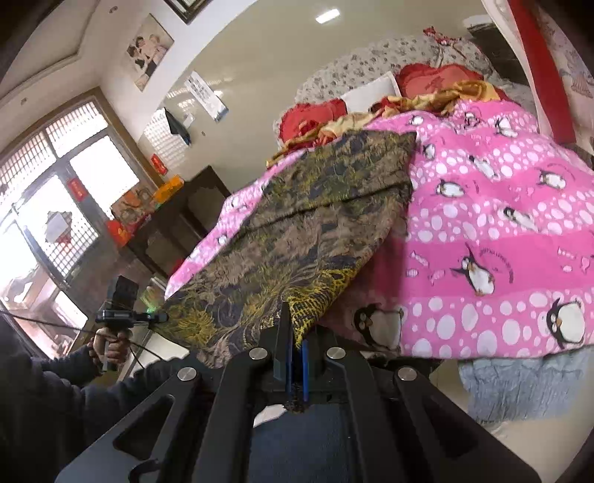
Camera-wise, pixel <176, 102> or pixel <287, 270>, which is closer?
a. pixel <176, 102>
b. pixel <287, 270>
Answer: b.
Is pixel <369, 381> set back farther from the camera than pixel <434, 340>?
a. No
b. Yes
Answer: a.
What's the distance from my viewpoint to pixel <251, 70>?
a. 1266 millimetres
b. 848 millimetres
Answer: a.
I'm trying to tell which is farther from the camera, pixel <322, 422> or pixel <255, 200>.
a. pixel <322, 422>
b. pixel <255, 200>
Answer: b.
